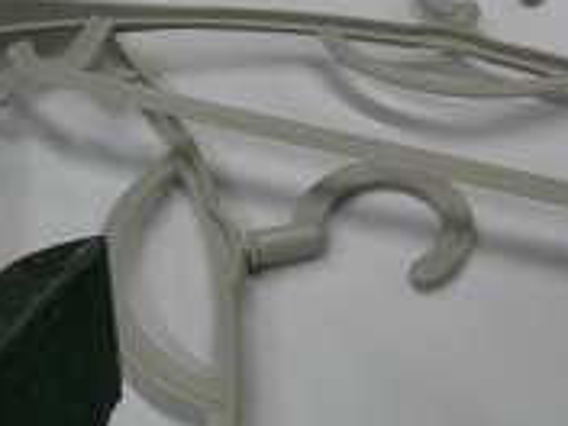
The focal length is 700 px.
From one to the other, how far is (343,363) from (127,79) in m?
0.179

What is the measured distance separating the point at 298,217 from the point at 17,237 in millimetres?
109

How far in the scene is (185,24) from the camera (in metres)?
0.332

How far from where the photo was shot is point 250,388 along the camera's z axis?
0.714ft

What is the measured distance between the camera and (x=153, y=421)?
0.705ft

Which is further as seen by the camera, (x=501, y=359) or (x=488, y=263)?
(x=488, y=263)

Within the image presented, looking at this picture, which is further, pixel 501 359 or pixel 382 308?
pixel 382 308

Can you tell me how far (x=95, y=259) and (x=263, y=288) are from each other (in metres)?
0.154

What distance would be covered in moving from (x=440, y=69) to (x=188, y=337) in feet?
0.553

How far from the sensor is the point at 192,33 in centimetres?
36.3

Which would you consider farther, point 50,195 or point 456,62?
point 456,62

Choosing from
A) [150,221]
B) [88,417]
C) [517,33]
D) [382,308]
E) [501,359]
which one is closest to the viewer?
[88,417]

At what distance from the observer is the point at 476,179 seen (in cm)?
23.0

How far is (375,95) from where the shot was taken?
308 mm

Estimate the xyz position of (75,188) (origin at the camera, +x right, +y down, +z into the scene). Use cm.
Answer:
(-8.3, -1.0, 29.4)

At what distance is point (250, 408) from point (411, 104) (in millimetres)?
152

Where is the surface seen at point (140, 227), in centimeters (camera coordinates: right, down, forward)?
(-5.3, 0.6, 27.2)

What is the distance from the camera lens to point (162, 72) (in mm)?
343

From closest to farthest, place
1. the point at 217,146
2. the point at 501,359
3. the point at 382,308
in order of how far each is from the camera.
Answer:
1. the point at 501,359
2. the point at 382,308
3. the point at 217,146

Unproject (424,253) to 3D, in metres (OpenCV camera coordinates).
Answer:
(0.050, 0.014, 0.243)

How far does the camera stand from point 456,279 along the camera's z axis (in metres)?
0.233

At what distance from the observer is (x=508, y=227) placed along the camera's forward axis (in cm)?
24.5

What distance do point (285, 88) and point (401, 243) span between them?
107 millimetres
